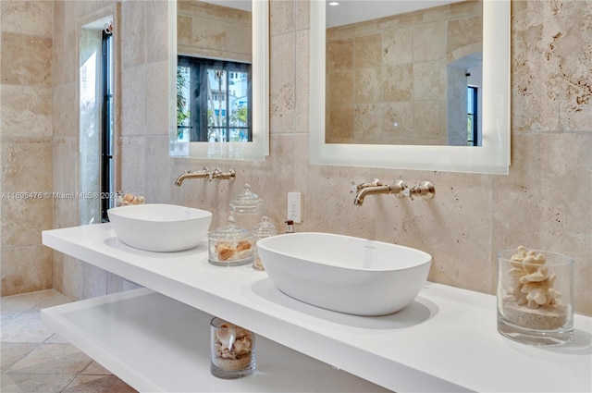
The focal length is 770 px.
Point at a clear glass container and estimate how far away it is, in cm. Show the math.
Pixel: (536, 296)
Edges: (524, 248), (544, 344)
Size in the image = sqrt((544 - 524)^2 + (344 - 248)^2) = 98 px
Physical size: about 22.7 cm
Depth = focal length * physical size / size in the image = 770 * 22.7 / 98 = 178.4 cm
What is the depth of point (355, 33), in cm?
233.2
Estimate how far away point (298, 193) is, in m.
2.50
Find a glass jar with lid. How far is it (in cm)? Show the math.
Pixel: (260, 235)
Edges: (254, 268), (266, 217)
Size in the image = sqrt((266 - 254)^2 + (268 - 217)^2) = 52 px
Physical size: about 16.2 cm
Depth = focal length * physical size / size in the image = 770 * 16.2 / 52 = 239.9 cm
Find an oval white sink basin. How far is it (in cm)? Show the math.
Pixel: (344, 271)
Edges: (261, 260), (424, 282)
Size in the image = sqrt((424 - 261)^2 + (282 - 260)^2) = 164 px
Physical size: about 41.4 cm
Depth = focal length * physical size / size in the image = 770 * 41.4 / 164 = 194.4 cm
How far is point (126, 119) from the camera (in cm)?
332.5
